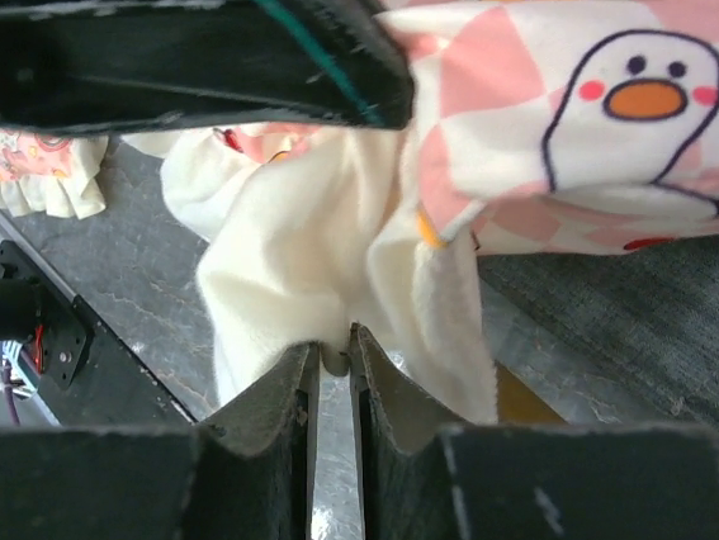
> So how far away from us is pixel (708,271) in this picture?
Close to 168 mm.
> Need to know the nearer one: pixel (113,392) or pixel (421,358).
pixel (421,358)
> I want to know how far pixel (222,430) is from pixel (17,378).
About 571 mm.
> how about pixel (180,167), is it farther than 560 mm from the camera
no
